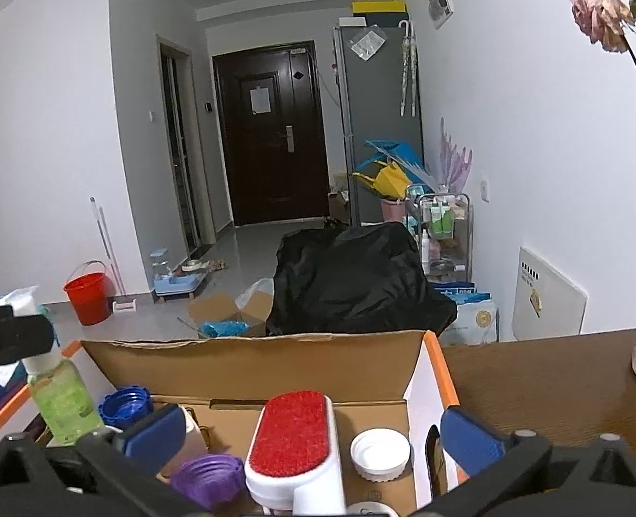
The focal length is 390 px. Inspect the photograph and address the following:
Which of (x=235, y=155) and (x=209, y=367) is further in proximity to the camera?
(x=235, y=155)

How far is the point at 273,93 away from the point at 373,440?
442.1cm

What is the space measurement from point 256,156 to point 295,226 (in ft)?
3.14

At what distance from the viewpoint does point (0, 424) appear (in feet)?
0.67

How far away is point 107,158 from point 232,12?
2513mm

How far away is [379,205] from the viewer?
105.02 inches

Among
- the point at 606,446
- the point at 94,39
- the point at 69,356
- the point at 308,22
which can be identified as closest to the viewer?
the point at 606,446

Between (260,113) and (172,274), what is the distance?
93.23 inches

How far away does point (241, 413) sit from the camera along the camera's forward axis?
309mm

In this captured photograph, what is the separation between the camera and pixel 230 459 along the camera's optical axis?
0.724ft

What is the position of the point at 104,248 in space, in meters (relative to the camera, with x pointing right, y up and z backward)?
(-1.461, 0.113, -2.425)

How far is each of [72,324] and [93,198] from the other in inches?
35.46

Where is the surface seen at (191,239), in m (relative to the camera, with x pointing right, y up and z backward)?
(-1.161, 0.192, -3.503)

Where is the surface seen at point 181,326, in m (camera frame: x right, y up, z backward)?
(-0.806, -0.383, -2.188)

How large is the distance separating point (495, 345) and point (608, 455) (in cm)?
33.7

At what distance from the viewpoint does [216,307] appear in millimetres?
1788

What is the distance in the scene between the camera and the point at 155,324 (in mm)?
2250

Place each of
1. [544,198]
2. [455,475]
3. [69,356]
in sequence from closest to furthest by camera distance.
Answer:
[455,475]
[69,356]
[544,198]

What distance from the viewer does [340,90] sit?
2538 mm

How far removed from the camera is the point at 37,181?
2.26m

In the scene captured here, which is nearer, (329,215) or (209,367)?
(209,367)

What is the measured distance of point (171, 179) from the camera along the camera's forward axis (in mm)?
3093

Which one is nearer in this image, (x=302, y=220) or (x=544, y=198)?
(x=544, y=198)
